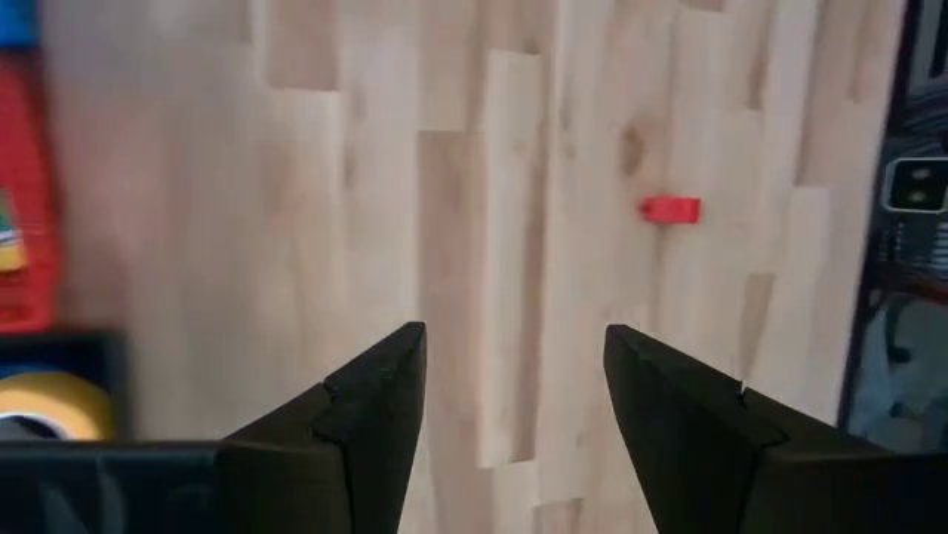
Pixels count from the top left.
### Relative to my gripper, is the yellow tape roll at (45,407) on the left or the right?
Left.

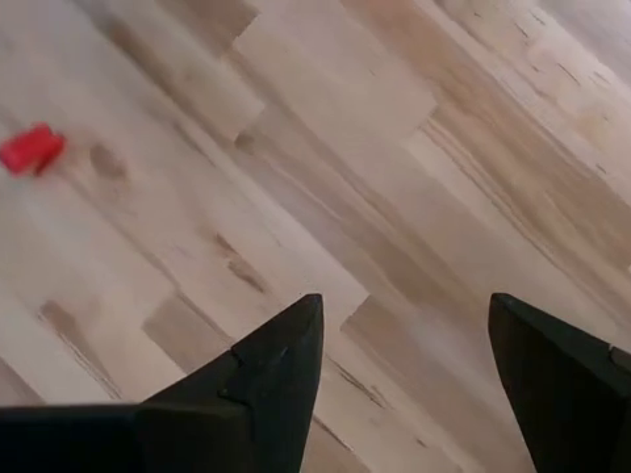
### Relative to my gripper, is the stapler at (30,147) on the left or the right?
Left.

